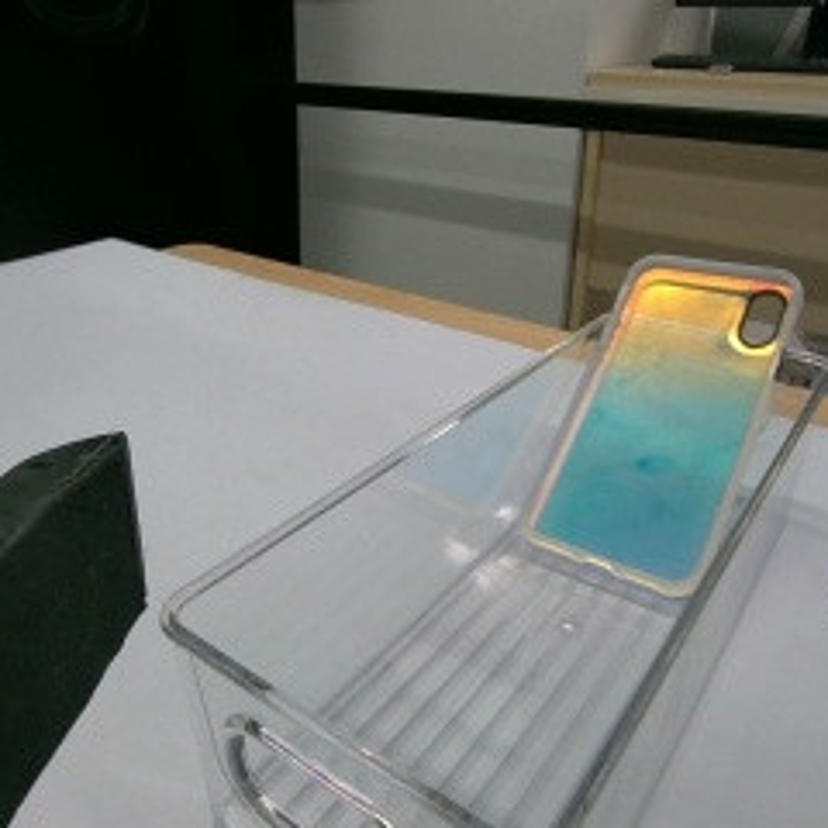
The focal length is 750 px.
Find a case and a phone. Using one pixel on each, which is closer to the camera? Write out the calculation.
Case: pixel (453, 681), depth ~ 24.0 cm
Phone: pixel (633, 508), depth ~ 29.6 cm
Compare the depths: 24.0 < 29.6
Answer: case
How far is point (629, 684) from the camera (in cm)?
23.8
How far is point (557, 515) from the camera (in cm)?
30.6
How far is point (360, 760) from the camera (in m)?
0.13
